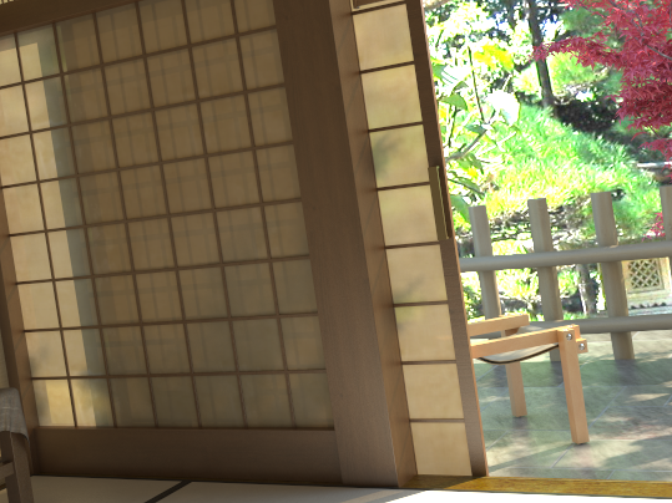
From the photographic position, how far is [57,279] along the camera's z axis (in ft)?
17.9

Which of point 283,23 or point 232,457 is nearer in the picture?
point 283,23

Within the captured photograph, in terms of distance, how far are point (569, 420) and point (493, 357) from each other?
0.64 metres

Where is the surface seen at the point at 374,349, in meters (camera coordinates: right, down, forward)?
(0.16, 0.40, 4.60)

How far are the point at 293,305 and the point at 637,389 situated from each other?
7.58ft

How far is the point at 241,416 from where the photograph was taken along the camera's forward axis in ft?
16.6

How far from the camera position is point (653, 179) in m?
10.2

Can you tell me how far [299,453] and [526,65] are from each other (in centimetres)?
629

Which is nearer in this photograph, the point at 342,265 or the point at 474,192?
the point at 342,265

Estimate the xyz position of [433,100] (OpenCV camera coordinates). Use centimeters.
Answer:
(39, -62, 453)

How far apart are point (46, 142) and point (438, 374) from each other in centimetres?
223

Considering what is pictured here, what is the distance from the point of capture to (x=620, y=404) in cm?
593

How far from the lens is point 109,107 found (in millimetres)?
5150

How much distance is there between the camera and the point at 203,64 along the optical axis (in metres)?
4.88

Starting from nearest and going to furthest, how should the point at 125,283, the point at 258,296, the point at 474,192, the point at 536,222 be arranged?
1. the point at 258,296
2. the point at 125,283
3. the point at 536,222
4. the point at 474,192

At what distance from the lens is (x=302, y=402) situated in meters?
4.91

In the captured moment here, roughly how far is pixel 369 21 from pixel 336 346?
53.9 inches

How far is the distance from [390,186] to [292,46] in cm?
71

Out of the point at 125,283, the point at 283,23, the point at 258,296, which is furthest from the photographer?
the point at 125,283

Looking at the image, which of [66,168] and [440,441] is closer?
[440,441]

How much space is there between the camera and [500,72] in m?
10.3

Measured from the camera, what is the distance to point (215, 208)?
196 inches

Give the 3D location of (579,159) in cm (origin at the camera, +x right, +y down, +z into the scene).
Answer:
(221, -84, 1030)
